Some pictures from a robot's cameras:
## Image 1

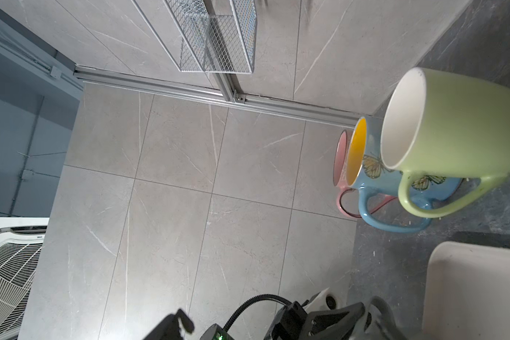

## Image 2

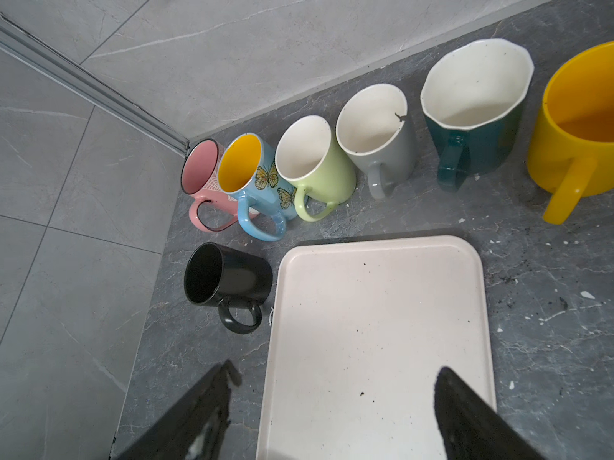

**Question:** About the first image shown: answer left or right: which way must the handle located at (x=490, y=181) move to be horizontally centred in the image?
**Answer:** Left.

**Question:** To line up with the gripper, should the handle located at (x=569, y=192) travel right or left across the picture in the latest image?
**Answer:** Left.

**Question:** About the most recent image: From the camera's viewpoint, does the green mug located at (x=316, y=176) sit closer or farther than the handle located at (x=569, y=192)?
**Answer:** Farther.

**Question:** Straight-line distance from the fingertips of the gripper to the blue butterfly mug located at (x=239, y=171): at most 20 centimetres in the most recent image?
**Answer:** No.

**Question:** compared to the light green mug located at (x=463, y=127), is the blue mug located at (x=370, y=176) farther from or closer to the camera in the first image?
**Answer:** Farther.

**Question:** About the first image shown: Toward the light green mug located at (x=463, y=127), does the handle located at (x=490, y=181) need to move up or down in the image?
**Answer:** Up.

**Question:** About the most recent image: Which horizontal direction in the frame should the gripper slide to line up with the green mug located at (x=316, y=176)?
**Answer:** Left.

